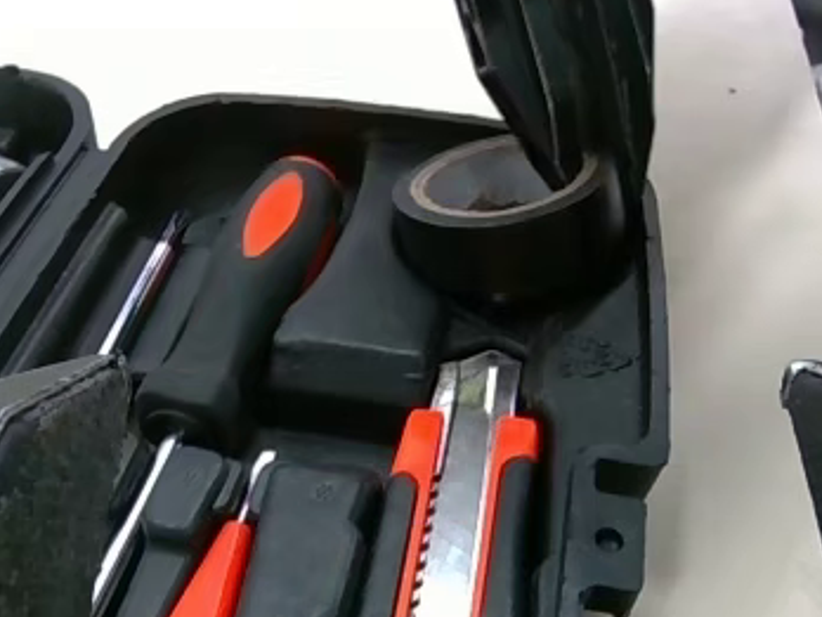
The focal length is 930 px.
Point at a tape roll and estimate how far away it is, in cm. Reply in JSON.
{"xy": [487, 258], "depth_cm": 21.3}
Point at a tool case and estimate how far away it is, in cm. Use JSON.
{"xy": [636, 587], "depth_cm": 16.4}
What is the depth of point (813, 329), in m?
0.260
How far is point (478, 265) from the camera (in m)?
0.215
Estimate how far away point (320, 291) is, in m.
0.223
